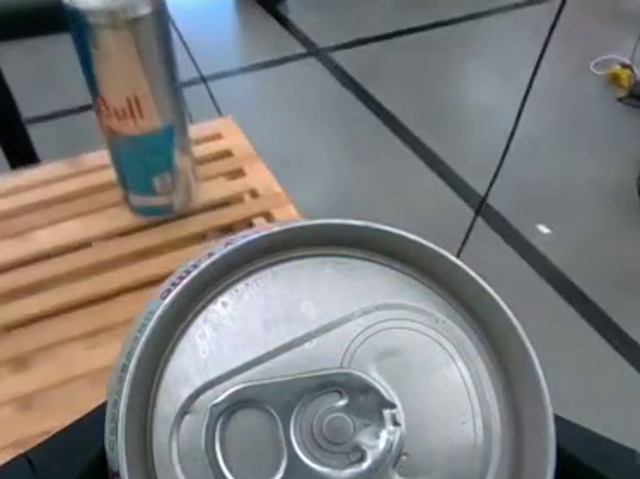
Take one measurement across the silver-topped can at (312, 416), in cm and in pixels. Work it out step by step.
True size ≈ 6.1 cm
Endpoints: (108, 416), (552, 416)
Size in the image = 552 − 108 = 444 px
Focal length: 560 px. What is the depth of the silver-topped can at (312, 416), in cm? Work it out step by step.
Distance from the camera = focal length × true size ÷ size in the image = 560 × 6.1 ÷ 444 = 7.7 cm
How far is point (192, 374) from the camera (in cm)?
7.8
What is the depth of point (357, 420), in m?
0.075
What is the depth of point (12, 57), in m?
2.760
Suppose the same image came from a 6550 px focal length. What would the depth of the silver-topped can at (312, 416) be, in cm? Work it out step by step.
Distance from the camera = focal length × true size ÷ size in the image = 6550 × 6.1 ÷ 444 = 90.0 cm
